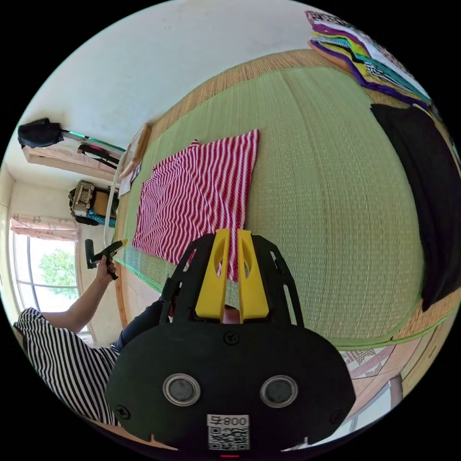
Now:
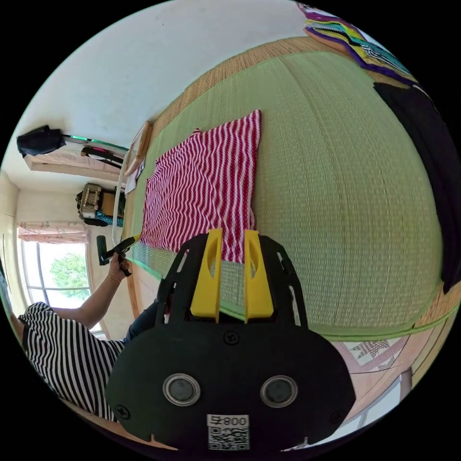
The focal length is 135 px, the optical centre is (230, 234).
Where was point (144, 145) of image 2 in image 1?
[141, 148]
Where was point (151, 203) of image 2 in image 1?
[145, 209]
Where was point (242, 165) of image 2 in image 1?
[237, 185]
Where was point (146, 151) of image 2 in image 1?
[143, 154]
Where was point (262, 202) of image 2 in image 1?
[254, 221]
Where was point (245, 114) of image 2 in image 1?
[243, 130]
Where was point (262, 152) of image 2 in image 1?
[257, 172]
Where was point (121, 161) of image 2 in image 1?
[116, 162]
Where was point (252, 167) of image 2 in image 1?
[246, 188]
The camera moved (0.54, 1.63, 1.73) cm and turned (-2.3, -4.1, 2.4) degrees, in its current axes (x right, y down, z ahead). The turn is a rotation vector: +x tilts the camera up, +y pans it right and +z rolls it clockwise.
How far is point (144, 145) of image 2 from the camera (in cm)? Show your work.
In image 1: (141, 148)
Lens distortion: too large to triangulate
Depth by eye ≈ 63.6 cm
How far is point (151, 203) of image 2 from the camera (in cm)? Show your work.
In image 1: (145, 209)
Lens distortion: too large to triangulate
Depth by eye ≈ 45.9 cm
